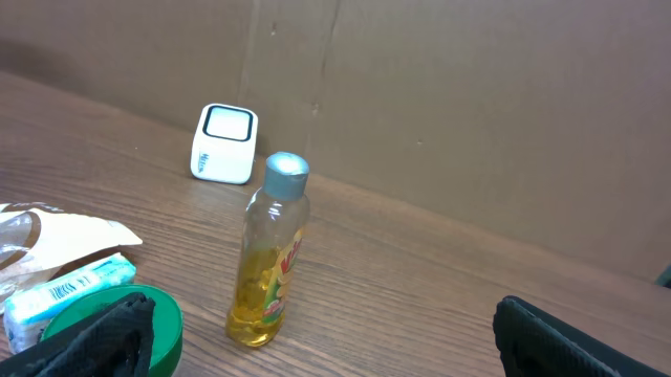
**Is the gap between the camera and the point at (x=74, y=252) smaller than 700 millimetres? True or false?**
true

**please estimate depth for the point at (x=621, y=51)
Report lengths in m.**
0.483

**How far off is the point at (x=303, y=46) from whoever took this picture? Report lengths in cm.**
57.6

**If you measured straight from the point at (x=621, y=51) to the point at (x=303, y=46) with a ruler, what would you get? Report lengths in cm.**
47.4

